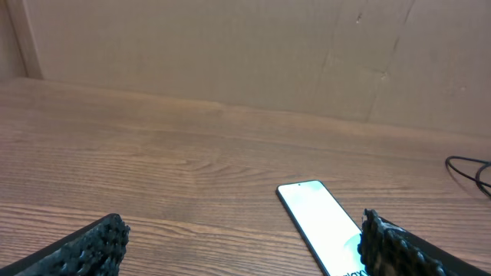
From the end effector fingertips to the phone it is 24.1 centimeters.
